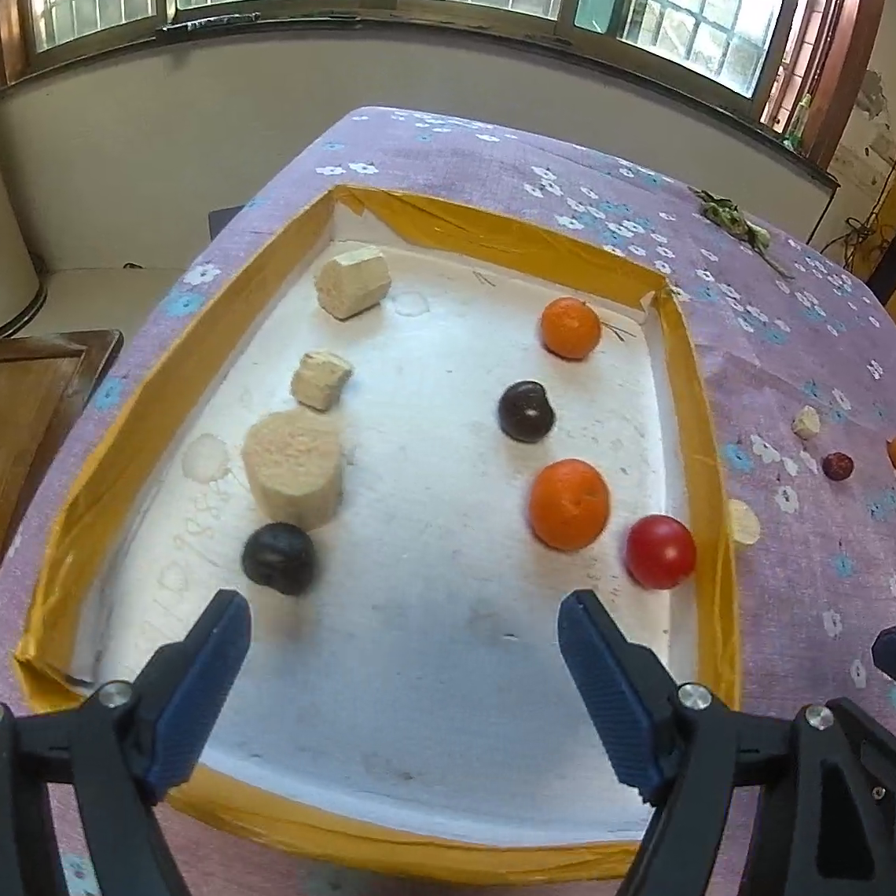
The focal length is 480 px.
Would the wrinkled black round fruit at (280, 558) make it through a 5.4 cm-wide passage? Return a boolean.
true

